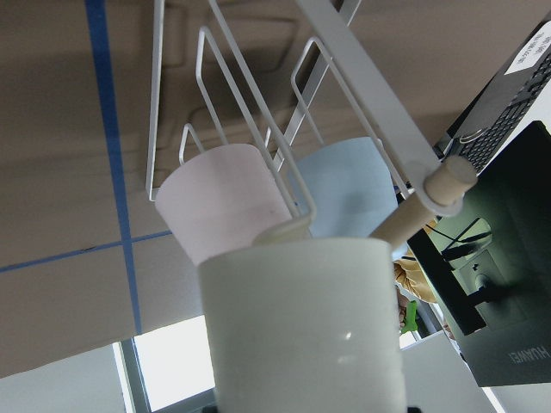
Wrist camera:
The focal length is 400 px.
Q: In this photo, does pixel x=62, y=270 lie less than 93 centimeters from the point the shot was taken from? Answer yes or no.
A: Yes
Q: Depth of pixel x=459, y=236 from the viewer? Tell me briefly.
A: I'd say 72.4 centimeters.
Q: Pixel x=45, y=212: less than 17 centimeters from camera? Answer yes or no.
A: No
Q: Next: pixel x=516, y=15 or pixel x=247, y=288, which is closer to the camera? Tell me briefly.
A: Pixel x=247, y=288 is closest.
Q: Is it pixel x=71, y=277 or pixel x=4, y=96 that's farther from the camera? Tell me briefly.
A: Pixel x=71, y=277, I'd say.
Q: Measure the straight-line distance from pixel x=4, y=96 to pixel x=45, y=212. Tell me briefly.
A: 13.5 centimeters
